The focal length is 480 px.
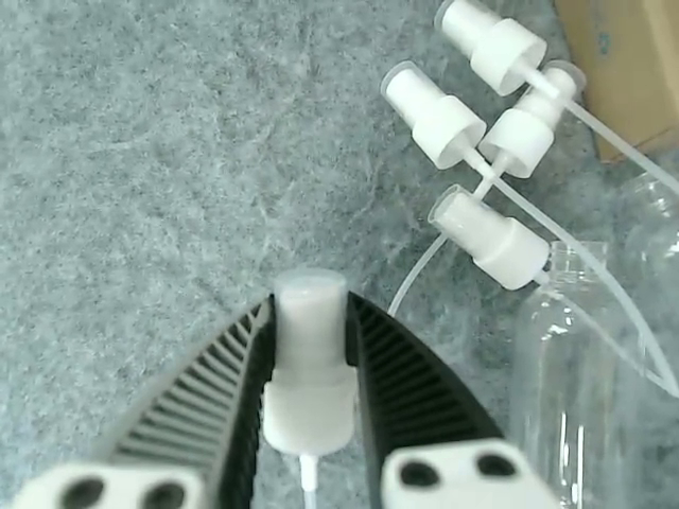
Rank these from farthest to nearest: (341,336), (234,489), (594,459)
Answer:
1. (594,459)
2. (341,336)
3. (234,489)

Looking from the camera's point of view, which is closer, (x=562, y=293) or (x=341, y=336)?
(x=341, y=336)

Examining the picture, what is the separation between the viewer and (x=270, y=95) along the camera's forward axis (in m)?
0.210

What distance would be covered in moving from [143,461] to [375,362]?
5.1cm

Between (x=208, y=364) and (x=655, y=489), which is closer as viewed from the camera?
(x=208, y=364)

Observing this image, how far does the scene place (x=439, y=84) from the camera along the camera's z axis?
19.8 cm

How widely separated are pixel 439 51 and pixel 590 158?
7.5 centimetres

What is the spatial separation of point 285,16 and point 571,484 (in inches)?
8.81

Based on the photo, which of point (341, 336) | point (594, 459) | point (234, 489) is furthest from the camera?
point (594, 459)

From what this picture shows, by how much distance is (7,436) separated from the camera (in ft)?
0.733

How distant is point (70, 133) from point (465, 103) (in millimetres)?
181

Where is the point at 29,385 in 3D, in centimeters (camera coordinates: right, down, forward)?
(-14.4, 5.9, 22.3)

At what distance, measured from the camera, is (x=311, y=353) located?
0.423 feet

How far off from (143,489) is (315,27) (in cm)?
19.4

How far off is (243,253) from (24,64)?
14.6 centimetres

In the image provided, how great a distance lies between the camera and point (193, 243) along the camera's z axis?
0.213 metres

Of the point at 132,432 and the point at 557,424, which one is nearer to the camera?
the point at 132,432

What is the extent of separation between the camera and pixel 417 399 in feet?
0.310

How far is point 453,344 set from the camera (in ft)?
0.635

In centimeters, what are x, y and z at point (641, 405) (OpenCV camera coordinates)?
(11.4, 5.5, 18.0)

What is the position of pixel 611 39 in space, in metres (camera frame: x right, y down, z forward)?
(0.094, -0.076, 0.166)

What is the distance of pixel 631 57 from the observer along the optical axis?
157 mm

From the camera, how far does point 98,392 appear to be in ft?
0.718
